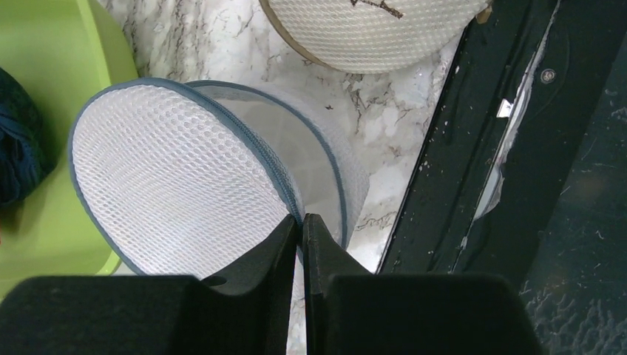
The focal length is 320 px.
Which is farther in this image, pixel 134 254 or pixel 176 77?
pixel 176 77

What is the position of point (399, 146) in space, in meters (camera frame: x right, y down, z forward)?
(0.076, -0.033, 0.293)

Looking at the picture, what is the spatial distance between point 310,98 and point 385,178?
10.1 centimetres

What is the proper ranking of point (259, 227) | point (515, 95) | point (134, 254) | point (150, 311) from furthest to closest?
point (515, 95) > point (134, 254) > point (259, 227) > point (150, 311)

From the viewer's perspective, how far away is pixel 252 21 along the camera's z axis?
0.975 feet

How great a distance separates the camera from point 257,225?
157 mm

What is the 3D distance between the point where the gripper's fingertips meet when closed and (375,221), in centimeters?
16.6

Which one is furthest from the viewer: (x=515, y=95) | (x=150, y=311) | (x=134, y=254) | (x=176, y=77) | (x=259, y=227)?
(x=176, y=77)

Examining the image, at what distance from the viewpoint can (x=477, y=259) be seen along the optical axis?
291 millimetres

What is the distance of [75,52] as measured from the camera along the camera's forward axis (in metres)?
0.32

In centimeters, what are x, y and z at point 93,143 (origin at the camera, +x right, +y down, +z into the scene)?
(-11.6, -2.0, 16.4)

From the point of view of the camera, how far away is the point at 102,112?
6.09 inches

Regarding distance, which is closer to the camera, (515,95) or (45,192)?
(515,95)

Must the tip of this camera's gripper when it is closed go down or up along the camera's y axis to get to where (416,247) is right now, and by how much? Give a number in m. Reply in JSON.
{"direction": "down", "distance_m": 0.043}

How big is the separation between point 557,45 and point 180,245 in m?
0.33

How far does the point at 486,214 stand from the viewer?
28.7 centimetres

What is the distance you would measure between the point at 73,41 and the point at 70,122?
0.260 ft

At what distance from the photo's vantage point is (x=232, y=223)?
161 mm

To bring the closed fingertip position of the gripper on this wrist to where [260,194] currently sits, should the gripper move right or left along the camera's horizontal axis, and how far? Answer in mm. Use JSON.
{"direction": "left", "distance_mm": 18}

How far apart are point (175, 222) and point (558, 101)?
31.5 centimetres

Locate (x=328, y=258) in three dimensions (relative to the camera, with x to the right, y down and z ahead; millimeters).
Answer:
(3, 22, 90)

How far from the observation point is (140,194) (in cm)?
17.0

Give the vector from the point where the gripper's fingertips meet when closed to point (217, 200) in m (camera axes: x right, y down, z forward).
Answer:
(-0.042, -0.009, 0.008)

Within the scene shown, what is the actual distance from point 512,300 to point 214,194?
141 mm

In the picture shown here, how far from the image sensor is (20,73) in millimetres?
322

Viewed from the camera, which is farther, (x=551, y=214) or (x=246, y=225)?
(x=551, y=214)

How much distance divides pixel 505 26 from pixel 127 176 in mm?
312
